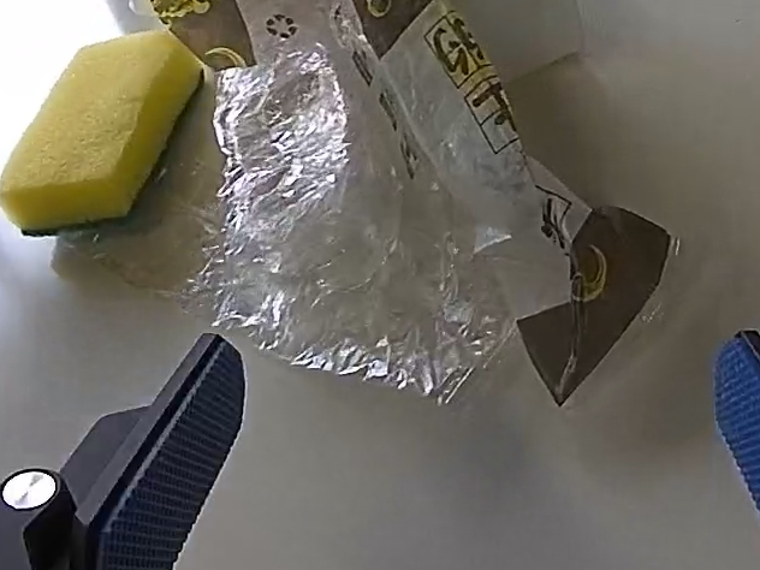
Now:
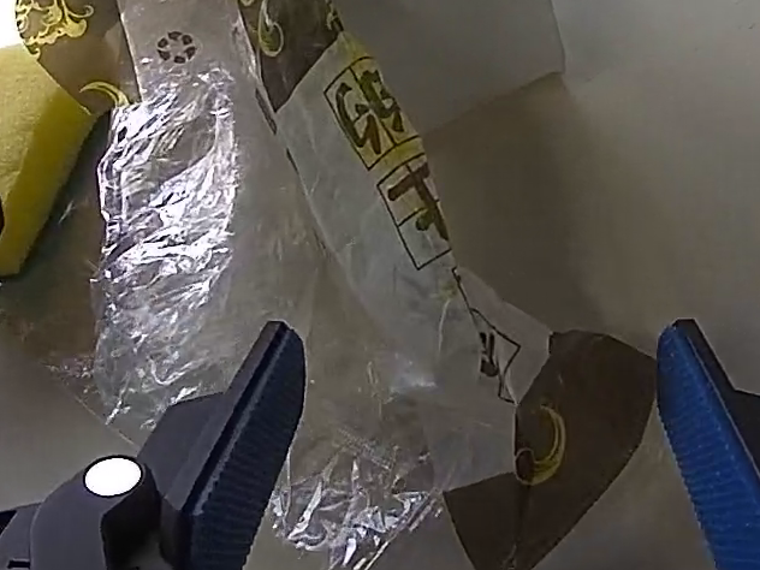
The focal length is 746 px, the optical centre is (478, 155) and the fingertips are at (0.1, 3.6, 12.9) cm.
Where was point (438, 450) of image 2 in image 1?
[510, 291]
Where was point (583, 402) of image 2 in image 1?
[620, 246]
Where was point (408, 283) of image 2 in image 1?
[485, 168]
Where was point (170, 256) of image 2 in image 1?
[284, 176]
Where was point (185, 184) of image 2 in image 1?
[296, 123]
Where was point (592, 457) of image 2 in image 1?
[629, 284]
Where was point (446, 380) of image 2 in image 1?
[517, 234]
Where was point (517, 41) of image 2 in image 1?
[552, 24]
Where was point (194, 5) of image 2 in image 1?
out of view
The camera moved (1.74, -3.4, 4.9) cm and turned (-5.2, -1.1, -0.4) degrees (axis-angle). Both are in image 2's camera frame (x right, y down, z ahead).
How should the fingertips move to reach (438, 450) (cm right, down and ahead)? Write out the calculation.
Match in image 1: (510, 291)
Lens distortion: large, but it has little effect on this depth
Corrected for the turn = (510, 291) rotated by (5.2, 1.1, 0.4) degrees = (523, 222)
Parallax in y = 222 - 450 = -228 px
Pixels from centre = 222 - 155 = 67 px
Depth = (focal length · move down - pixels from centre · move ahead) / parallax = (746 · (-3.4) - 67 · 4.9) / (-228) = (-2536.4 - 328.3) / (-228) = -2864.7 / (-228) = 12.6 cm
Right of the camera ≈ -0.7 cm
Down from the camera ≈ 5.3 cm
From the fingertips = (right, down, depth) - fingertips = (-0.7, 5.3, 12.6) - (0.1, 3.6, 12.9) = (-0.8, 1.7, -0.3) cm
Is that point where the fingertips would close? maybe
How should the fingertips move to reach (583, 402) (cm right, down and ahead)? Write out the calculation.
Match in image 1: (620, 246)
Lens distortion: small
Corrected for the turn = (620, 246) rotated by (5.2, 1.1, 0.4) degrees = (633, 179)
Parallax in y = 179 - 402 = -223 px
Pixels from centre = 179 - 155 = 24 px
Depth = (focal length · move down - pixels from centre · move ahead) / parallax = (746 · (-3.4) - 24 · 4.9) / (-223) = (-2536.4 - 117.6) / (-223) = -2654 / (-223) = 11.9 cm
Right of the camera ≈ 1.8 cm
Down from the camera ≈ 4.1 cm
From the fingertips = (right, down, depth) - fingertips = (1.8, 4.1, 11.9) - (0.1, 3.6, 12.9) = (1.7, 0.5, -1.0) cm
Is that point where the fingertips would close? yes
